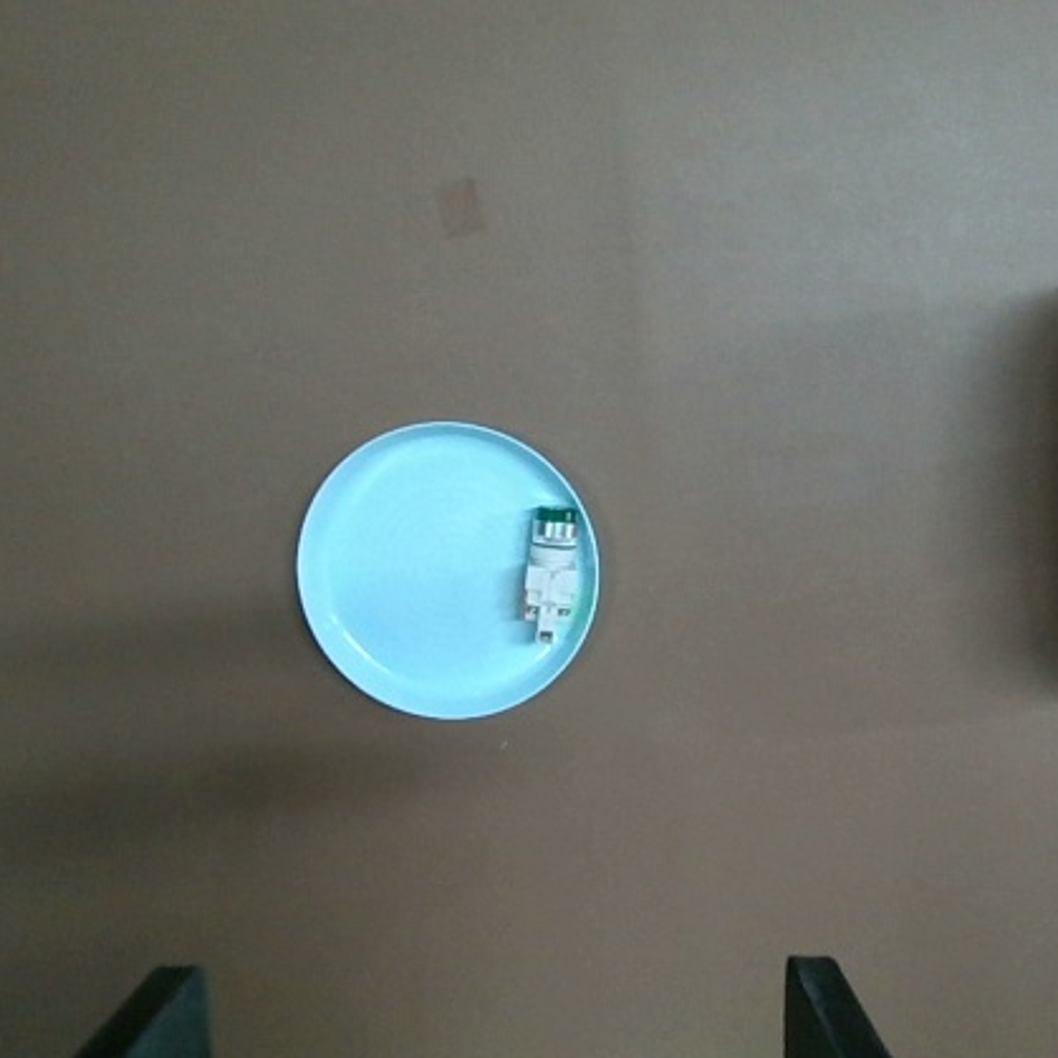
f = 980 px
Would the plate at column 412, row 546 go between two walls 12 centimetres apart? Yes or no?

no

